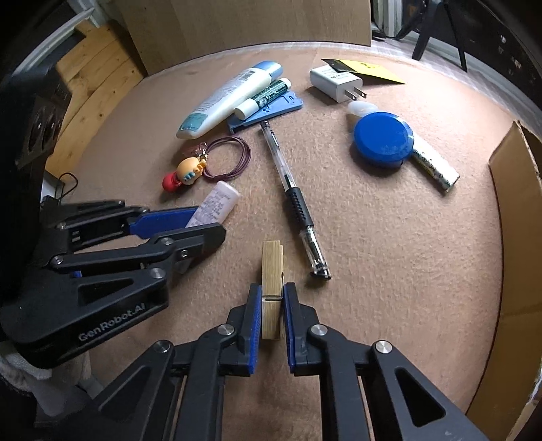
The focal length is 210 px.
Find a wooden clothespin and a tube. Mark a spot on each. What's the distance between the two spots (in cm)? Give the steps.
Wooden clothespin: pixel (273, 264), depth ~ 12.3 cm
Tube: pixel (220, 200), depth ~ 14.1 cm
Difference in the image plane ~ 5.5 cm
Depth difference = 14.1 - 12.3 = 1.8 cm
Distance = sqrt(difference in the image plane**2 + depth difference**2) = sqrt(5.5**2 + 1.8**2) = 5.8 cm
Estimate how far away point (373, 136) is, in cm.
13.3
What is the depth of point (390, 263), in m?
0.119
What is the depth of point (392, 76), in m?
0.170
